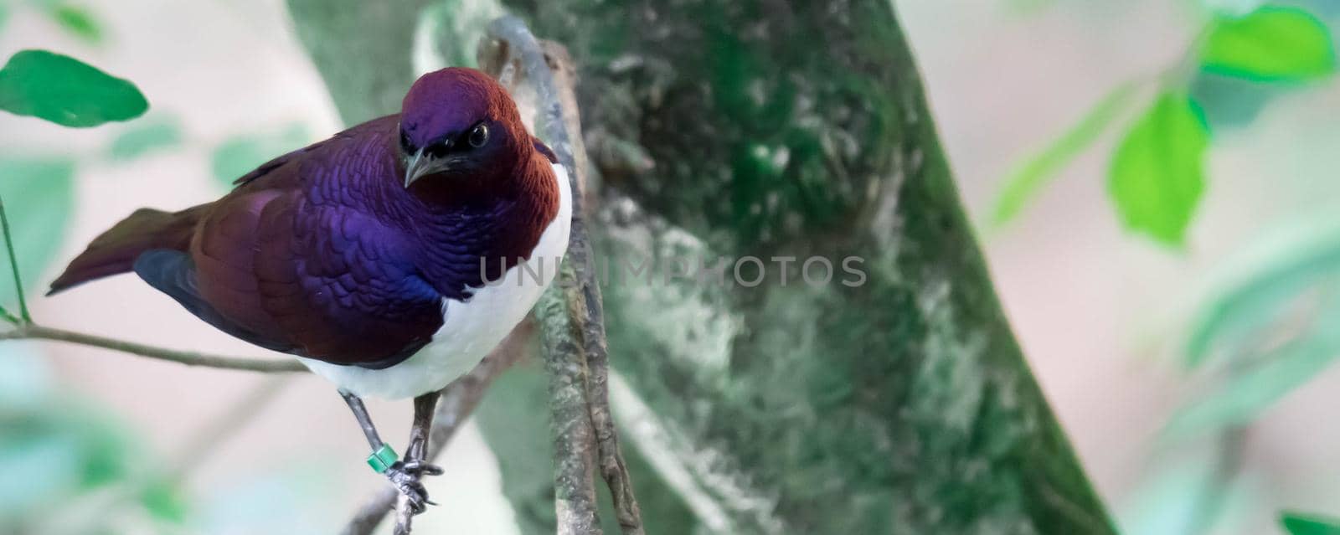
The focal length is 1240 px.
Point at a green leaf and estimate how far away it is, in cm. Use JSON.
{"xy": [1161, 169], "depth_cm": 40.7}
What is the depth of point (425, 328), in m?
0.338
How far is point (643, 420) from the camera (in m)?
0.419
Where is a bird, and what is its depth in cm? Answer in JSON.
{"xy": [370, 252], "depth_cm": 33.6}
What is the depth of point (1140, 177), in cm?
40.8
